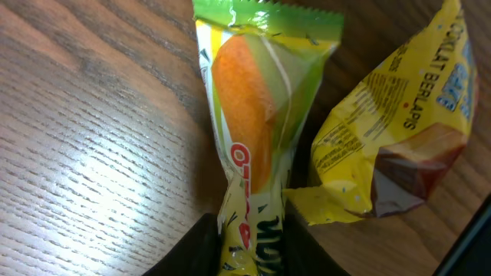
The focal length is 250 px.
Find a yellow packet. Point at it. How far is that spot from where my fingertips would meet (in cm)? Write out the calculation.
Where the fingertips would meet: at (244, 226), depth ≈ 9.5 cm
Yellow packet: at (391, 140), depth ≈ 8.0 cm
Ahead = object depth - fingertip depth = 8.0 - 9.5 = -1.5 cm
Right of the fingertips ≈ 4.8 cm
Down from the fingertips ≈ -3.3 cm
Straight-line distance = √(ahead² + right² + down²) = √((-1.5)² + 4.8² + (-3.3)²) = 6.0 cm
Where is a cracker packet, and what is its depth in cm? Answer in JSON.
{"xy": [268, 42], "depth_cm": 7.8}
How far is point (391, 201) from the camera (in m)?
0.08
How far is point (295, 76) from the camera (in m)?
0.08
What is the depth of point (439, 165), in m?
0.07
